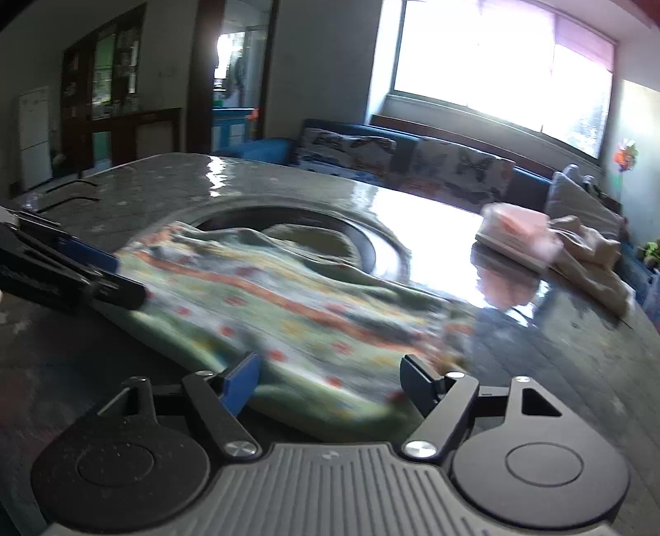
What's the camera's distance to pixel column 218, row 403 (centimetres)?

The depth is 7.3 cm.

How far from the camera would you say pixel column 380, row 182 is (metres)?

Somewhere near 1.717 m.

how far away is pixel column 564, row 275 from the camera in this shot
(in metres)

Roughly 0.368 m from the viewpoint.

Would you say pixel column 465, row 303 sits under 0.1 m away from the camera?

No.

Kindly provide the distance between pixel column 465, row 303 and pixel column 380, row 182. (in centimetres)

Somewhere around 158.6 cm.

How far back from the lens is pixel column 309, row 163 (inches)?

Looks like 68.3 in.

